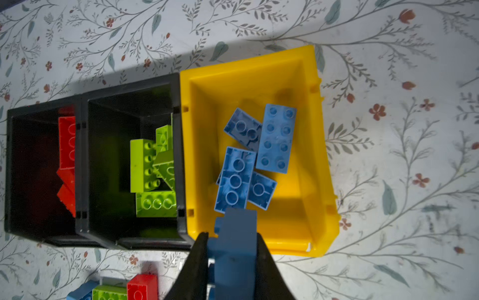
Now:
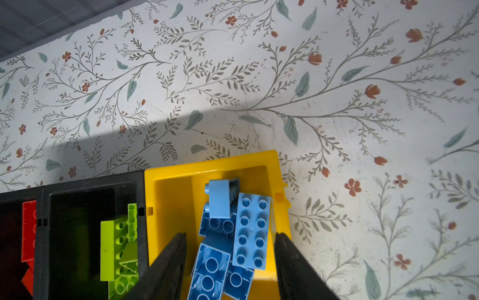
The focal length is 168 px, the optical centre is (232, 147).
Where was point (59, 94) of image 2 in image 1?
[83, 30]
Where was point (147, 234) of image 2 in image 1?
[182, 128]
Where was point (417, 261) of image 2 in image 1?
[435, 179]
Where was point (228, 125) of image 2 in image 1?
[253, 55]
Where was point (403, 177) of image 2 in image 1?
[430, 101]
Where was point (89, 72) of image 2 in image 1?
[113, 8]
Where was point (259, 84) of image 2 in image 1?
[287, 13]
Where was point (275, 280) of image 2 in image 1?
[294, 196]
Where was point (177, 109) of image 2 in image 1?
[202, 41]
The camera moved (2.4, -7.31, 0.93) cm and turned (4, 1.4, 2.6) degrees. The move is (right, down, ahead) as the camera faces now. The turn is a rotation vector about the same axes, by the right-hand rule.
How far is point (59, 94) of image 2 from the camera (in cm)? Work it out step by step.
Match in image 1: (83, 30)
Lens distortion: small, but non-square pixels can throw off triangulation
Depth by eye ~ 29.3 cm
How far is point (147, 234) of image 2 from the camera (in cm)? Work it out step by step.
Match in image 1: (182, 128)
Lens distortion: small, but non-square pixels can throw off triangulation
Depth by eye ~ 14.9 cm
